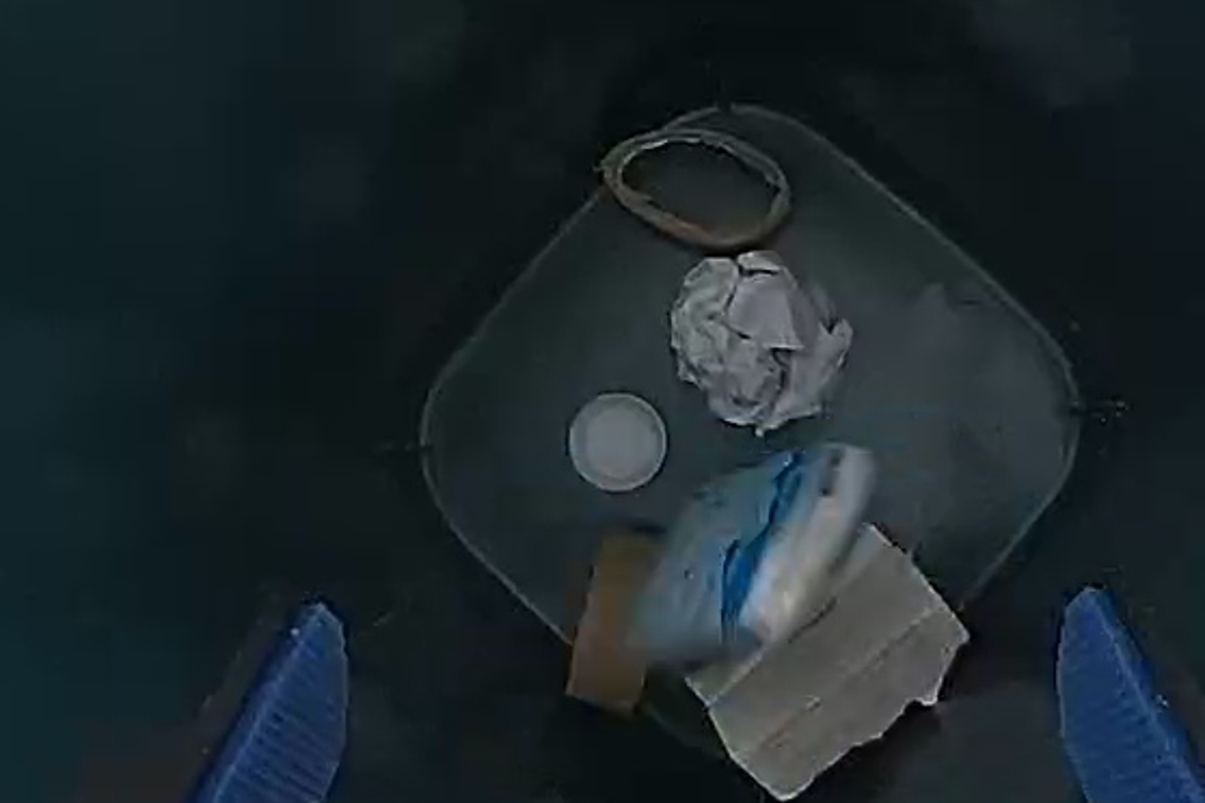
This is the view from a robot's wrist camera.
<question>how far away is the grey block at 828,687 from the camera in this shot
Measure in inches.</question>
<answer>About 14.1 in.</answer>
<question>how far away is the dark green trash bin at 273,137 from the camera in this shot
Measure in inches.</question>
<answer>About 10.2 in.</answer>
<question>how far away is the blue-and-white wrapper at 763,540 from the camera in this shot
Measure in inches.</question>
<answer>About 14.3 in.</answer>
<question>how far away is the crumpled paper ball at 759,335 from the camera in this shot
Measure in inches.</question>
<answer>About 15.7 in.</answer>
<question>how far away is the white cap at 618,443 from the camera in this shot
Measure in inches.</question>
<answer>About 16.6 in.</answer>
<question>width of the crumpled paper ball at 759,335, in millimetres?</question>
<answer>About 56 mm.</answer>
